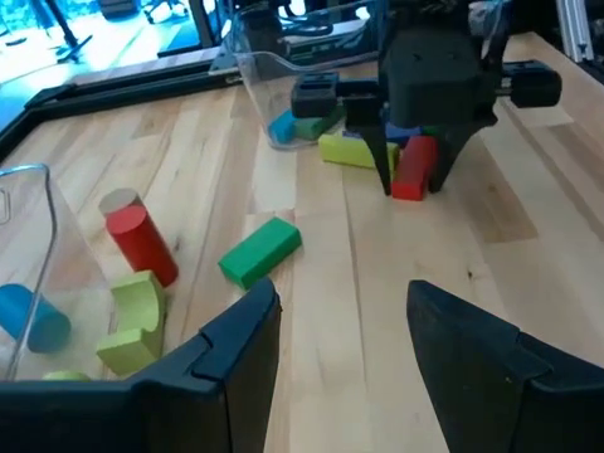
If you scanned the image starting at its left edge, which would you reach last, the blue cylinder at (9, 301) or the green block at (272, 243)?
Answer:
The green block
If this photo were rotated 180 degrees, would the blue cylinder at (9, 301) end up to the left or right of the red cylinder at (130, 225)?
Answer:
Right
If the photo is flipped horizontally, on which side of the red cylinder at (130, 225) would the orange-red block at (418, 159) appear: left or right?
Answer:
Left
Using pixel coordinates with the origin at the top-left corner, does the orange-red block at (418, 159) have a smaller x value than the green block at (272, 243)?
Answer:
No
